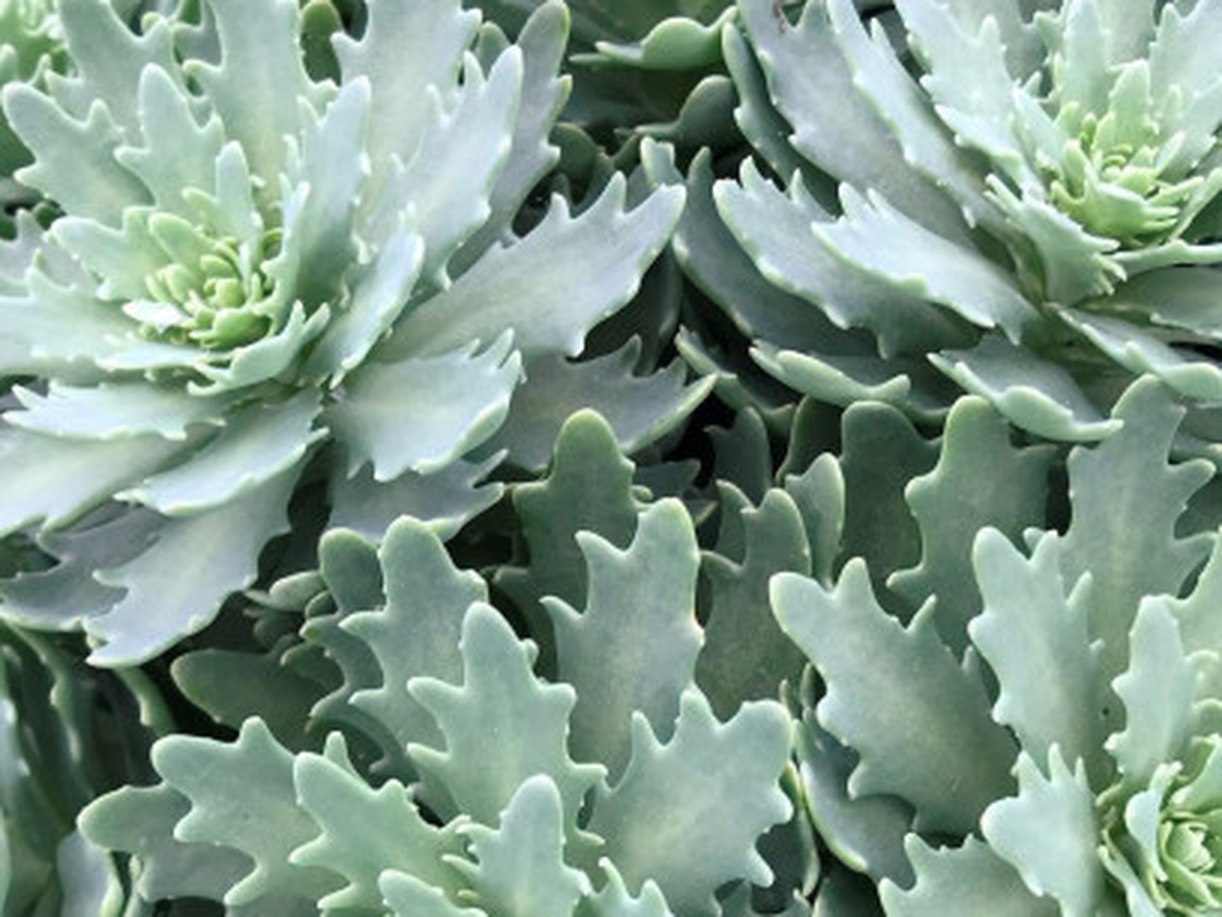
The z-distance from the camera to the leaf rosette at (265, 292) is 43.4 cm.
